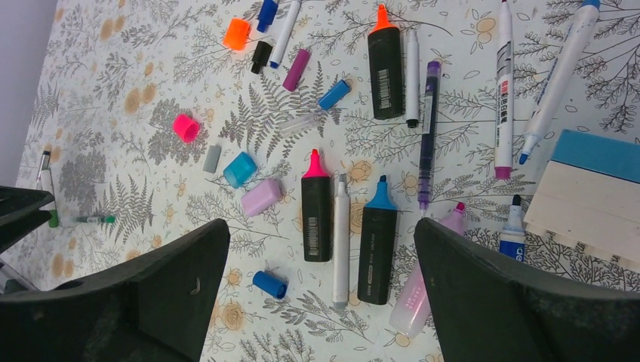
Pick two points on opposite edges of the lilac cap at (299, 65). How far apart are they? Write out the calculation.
True size ≈ 4.2 cm
Edges: (287, 89), (307, 50)
Size in pixels = √((307 − 287)² + (89 − 50)²) = 44 px
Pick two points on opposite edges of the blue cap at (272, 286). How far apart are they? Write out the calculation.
True size ≈ 3.4 cm
Edges: (253, 277), (285, 292)
Size in pixels = √((285 − 253)² + (292 − 277)²) = 35 px
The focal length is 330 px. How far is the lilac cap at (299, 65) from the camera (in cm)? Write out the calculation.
Distance from the camera = focal length × true size ÷ size in pixels = 330 × 4.2 ÷ 44 = 31.5 cm
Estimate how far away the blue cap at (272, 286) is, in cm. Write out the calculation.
Distance from the camera = focal length × true size ÷ size in pixels = 330 × 3.4 ÷ 35 = 32.1 cm
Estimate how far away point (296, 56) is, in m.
0.335
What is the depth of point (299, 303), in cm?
29.5
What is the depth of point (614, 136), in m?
0.198
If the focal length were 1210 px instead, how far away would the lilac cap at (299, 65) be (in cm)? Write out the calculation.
Distance from the camera = focal length × true size ÷ size in pixels = 1210 × 4.2 ÷ 44 = 115.5 cm
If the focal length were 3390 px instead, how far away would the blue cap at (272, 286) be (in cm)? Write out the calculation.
Distance from the camera = focal length × true size ÷ size in pixels = 3390 × 3.4 ÷ 35 = 329.3 cm
